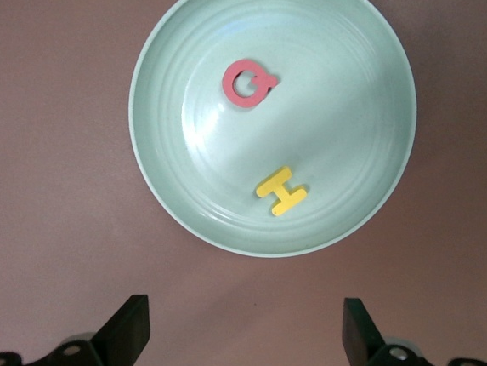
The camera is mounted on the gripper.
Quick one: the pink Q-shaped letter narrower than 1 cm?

no

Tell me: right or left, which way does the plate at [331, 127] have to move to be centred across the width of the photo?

left

